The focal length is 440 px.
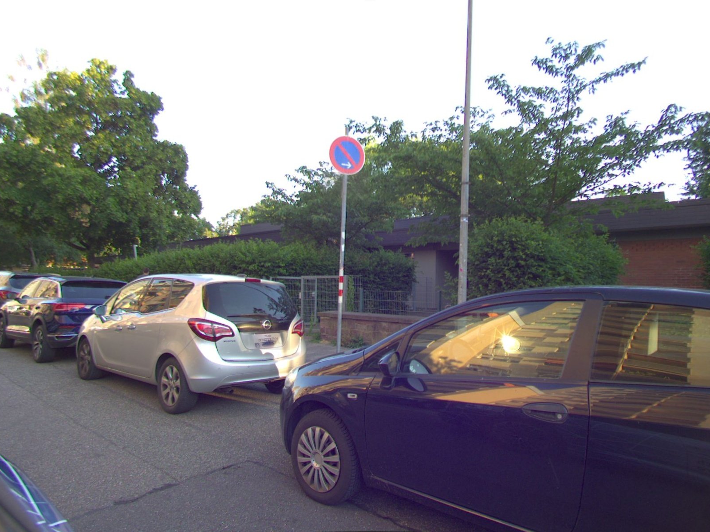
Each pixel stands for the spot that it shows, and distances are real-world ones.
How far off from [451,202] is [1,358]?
10.8 meters

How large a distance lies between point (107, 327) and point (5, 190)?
2257cm

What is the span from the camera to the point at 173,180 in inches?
1007

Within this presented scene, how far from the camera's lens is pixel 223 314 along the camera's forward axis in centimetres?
495

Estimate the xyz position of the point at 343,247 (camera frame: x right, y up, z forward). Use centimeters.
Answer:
(-40, 63, 1562)

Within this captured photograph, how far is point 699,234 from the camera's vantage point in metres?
13.9

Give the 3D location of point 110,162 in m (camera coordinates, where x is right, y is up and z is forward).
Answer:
(-14.32, 5.94, 26.55)

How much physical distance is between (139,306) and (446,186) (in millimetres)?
8147

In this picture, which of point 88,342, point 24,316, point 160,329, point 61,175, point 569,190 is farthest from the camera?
point 61,175

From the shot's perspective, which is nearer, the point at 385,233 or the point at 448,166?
the point at 448,166

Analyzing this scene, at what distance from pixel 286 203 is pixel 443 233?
18.3 feet

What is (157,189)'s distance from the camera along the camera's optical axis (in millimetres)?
26221

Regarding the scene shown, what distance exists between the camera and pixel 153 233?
2215 cm

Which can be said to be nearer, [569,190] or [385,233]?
[569,190]

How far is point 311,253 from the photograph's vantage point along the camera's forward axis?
45.6 ft

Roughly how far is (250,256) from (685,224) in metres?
13.7

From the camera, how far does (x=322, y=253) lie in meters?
14.3

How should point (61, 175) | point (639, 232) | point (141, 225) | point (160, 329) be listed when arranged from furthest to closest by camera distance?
point (141, 225) > point (61, 175) > point (639, 232) > point (160, 329)

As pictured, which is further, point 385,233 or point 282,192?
point 385,233

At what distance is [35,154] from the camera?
2113 centimetres

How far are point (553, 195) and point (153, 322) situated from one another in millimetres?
8882

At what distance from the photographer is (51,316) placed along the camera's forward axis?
7907mm

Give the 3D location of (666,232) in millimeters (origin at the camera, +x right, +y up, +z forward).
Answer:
(10501, 1093, 14498)
